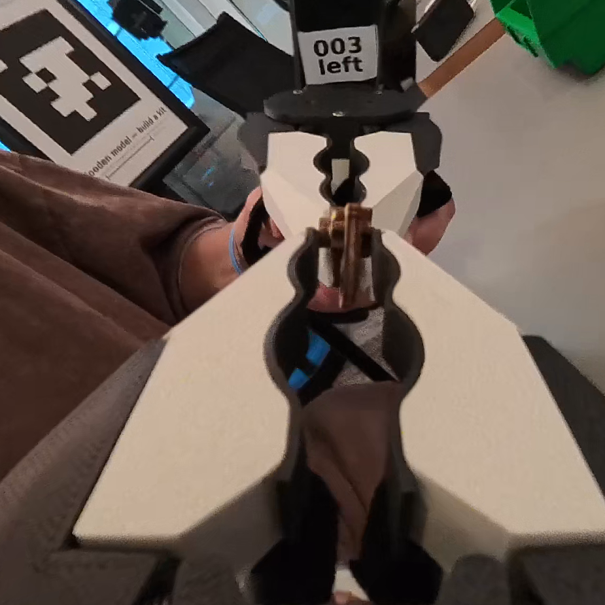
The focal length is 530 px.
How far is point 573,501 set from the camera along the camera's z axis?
65 millimetres

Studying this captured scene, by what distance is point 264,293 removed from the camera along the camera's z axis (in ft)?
0.35

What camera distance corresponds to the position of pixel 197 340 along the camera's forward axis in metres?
0.10

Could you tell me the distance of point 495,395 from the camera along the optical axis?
8.1 cm

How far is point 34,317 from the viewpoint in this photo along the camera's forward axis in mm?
318

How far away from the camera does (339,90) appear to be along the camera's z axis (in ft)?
0.88

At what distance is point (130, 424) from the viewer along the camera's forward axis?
81 millimetres

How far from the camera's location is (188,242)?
1.376 feet

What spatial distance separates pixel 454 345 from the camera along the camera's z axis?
9.1cm
